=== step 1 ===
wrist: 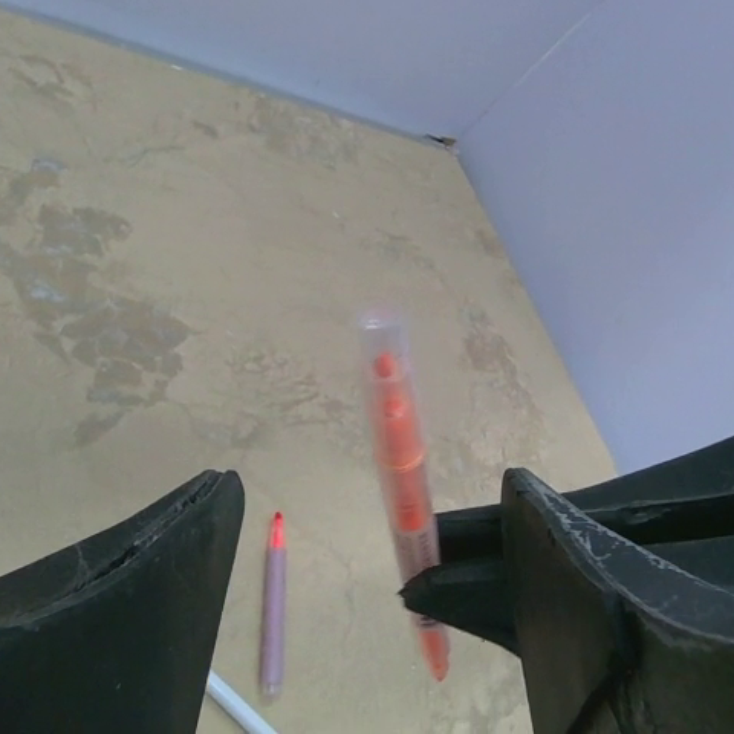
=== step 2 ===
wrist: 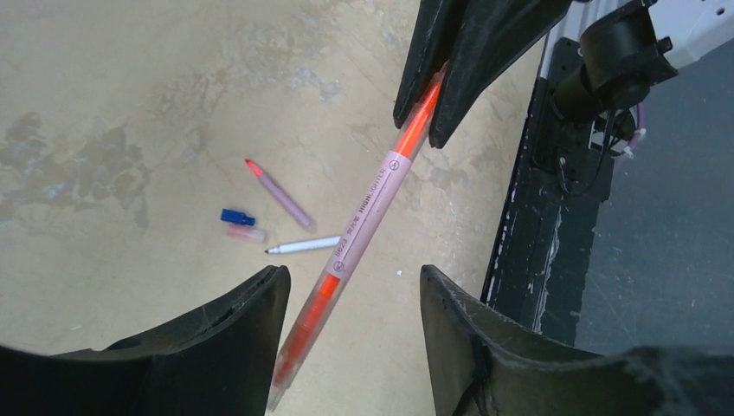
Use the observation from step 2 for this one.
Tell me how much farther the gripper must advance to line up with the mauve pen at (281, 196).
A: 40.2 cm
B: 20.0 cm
B
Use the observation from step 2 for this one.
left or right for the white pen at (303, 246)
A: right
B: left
B
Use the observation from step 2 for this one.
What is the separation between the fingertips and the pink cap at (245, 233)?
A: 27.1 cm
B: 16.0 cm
A
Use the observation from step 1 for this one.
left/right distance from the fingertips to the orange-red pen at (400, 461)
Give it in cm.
right 0.7 cm
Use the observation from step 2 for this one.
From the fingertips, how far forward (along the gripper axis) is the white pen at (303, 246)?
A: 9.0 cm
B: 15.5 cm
B
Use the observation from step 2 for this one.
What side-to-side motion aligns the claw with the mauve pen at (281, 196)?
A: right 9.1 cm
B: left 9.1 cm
B
